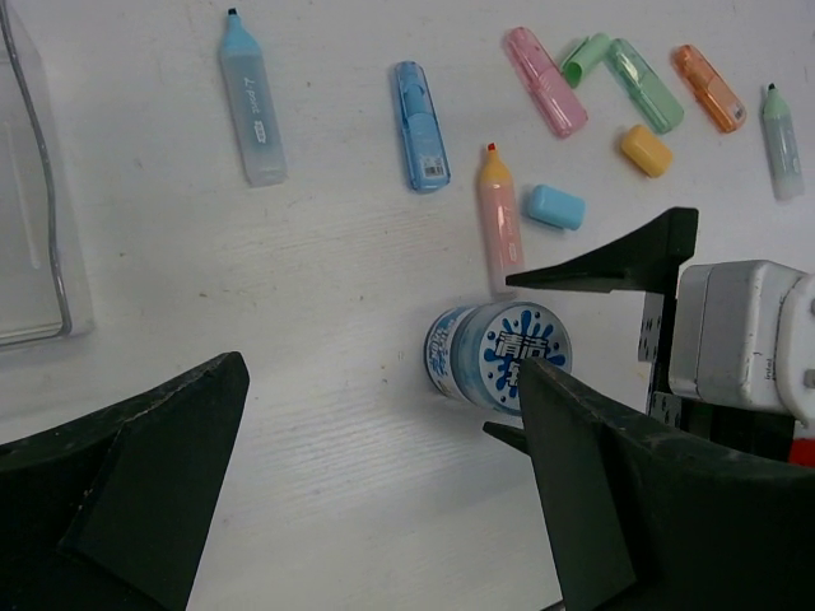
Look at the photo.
(1) Is the small blue cap to the gripper's left or to its right?
Solution: Right
(2) whats the distance gripper tips -> the pink highlighter at x=558, y=105
Use millimeters. Roughly is fine.
Solution: Around 294 mm
(3) Tell me the along-axis distance from the gripper's tips to the small blue cap. Use millimeters. Roughly is fine.
Solution: Around 196 mm
